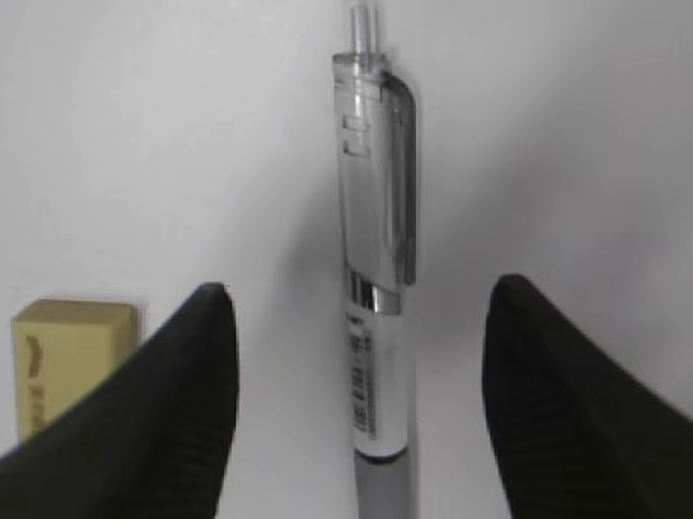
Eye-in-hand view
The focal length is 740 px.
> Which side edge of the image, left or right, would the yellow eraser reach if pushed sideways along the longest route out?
right
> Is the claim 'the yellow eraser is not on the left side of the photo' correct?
no
